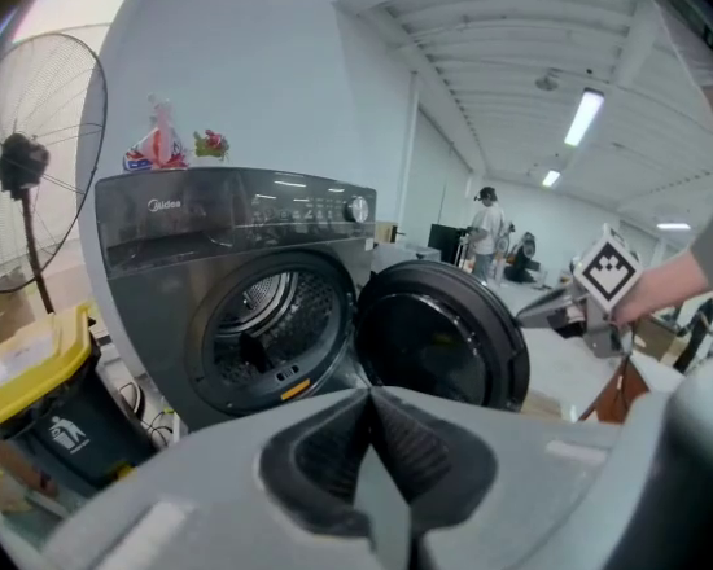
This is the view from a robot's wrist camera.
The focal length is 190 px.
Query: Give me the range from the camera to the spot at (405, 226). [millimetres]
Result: 2364 millimetres
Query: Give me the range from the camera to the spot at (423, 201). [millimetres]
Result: 2564 millimetres
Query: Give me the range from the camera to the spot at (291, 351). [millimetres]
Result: 574 millimetres
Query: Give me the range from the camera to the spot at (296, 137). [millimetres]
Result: 937 millimetres
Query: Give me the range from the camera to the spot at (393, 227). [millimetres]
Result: 1869 millimetres
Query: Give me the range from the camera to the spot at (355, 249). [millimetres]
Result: 514 millimetres
